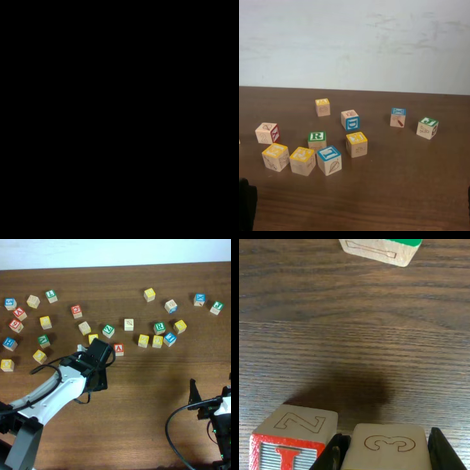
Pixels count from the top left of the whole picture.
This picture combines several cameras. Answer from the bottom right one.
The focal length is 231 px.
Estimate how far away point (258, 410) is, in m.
0.119
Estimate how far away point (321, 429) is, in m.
0.101
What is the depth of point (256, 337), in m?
0.112
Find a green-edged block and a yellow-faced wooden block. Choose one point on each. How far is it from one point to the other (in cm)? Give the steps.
Green-edged block: pixel (382, 248), depth: about 10.2 cm
Yellow-faced wooden block: pixel (385, 449), depth: about 8.1 cm
Offset in the image plane: about 8.2 cm
Depth offset = 10.2 - 8.1 = 2.1 cm
Total distance = sqrt(offset in the image plane^2 + depth offset^2) = sqrt(8.2^2 + 2.1^2) = 8.5 cm
